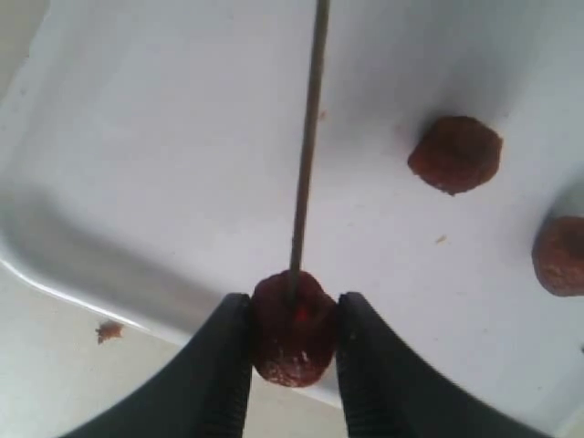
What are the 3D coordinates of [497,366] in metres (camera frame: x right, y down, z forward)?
(0.091, 0.073, 0.200)

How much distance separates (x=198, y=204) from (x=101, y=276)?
40 mm

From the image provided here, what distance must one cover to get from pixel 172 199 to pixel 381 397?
0.094 m

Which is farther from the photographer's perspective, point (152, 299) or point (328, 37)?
point (152, 299)

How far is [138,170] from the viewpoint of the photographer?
0.138 metres

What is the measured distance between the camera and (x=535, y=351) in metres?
0.200

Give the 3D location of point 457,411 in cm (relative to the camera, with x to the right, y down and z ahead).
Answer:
(2.5, 3.1, 6.7)

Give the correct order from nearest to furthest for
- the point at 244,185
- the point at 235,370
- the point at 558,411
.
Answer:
the point at 235,370 → the point at 244,185 → the point at 558,411

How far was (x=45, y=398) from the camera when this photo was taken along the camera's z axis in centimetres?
16.5

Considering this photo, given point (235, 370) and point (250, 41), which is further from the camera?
point (250, 41)

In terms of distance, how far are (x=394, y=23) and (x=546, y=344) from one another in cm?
15.6

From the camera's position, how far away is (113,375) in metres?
0.167

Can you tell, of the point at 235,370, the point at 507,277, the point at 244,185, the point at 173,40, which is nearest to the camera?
the point at 235,370

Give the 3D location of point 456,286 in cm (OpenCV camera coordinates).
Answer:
(6.5, 3.4, 17.7)

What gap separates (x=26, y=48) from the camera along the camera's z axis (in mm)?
118

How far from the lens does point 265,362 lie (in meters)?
0.107

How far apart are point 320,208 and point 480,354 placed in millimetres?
104

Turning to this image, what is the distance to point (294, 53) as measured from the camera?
132mm

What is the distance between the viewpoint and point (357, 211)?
0.156m

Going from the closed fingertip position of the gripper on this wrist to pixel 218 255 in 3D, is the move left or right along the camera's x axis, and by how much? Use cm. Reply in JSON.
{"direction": "left", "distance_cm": 2.6}

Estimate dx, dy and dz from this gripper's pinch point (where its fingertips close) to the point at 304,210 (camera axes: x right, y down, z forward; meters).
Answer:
(0.003, -0.031, 0.031)

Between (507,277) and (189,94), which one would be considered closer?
(189,94)

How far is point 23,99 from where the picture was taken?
12.1 cm

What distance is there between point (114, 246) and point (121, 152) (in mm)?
32

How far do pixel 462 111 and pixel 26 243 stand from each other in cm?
14.3

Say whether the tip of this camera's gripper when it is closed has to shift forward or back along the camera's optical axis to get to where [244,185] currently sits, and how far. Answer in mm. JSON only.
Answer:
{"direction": "forward", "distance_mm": 26}

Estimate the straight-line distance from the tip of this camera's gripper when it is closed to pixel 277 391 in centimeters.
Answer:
7.9
